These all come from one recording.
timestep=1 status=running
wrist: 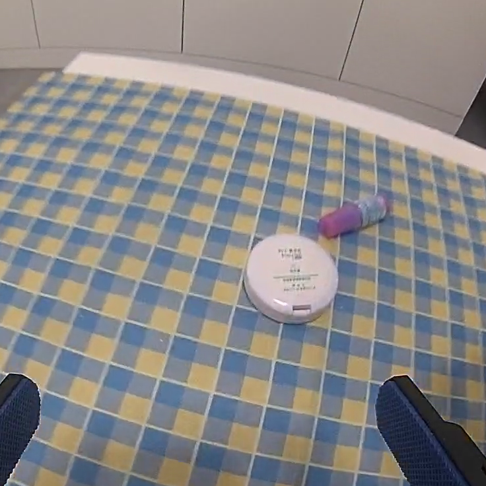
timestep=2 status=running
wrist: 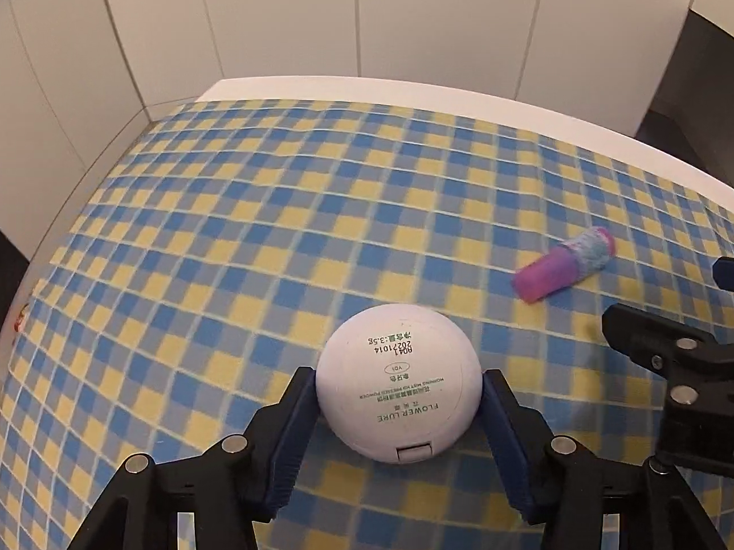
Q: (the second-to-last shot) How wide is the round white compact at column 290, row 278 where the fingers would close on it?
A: approximately 5.8cm
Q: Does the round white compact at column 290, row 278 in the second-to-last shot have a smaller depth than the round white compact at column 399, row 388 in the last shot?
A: no
